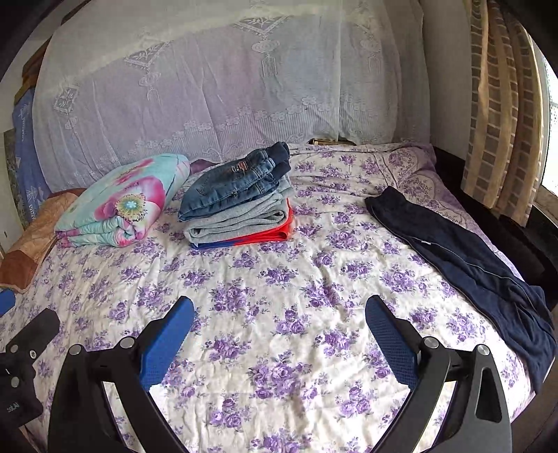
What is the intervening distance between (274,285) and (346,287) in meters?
0.12

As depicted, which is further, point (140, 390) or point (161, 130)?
point (161, 130)

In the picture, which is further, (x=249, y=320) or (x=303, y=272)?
(x=303, y=272)

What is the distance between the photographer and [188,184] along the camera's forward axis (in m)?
0.73

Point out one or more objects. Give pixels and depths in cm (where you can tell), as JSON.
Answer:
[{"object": "curtain", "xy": [502, 105]}, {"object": "floral sheet", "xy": [279, 279], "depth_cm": 37.6}]

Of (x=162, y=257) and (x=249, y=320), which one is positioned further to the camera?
(x=162, y=257)

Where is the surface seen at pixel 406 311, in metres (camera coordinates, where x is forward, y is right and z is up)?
(0.302, 0.212, -0.124)

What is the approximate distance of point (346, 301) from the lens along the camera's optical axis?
1.099ft

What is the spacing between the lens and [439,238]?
0.42 meters

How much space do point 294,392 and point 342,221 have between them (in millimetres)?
411

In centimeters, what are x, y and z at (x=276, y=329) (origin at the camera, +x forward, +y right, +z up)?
(29.8, -0.5, -13.6)

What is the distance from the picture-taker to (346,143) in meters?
0.74

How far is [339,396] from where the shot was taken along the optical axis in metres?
0.20

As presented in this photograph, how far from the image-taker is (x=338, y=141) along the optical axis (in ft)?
2.45

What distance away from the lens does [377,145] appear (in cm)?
70.3

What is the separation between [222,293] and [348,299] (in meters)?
0.22

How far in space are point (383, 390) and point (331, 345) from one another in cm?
10.2

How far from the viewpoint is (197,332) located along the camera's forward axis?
0.29 metres
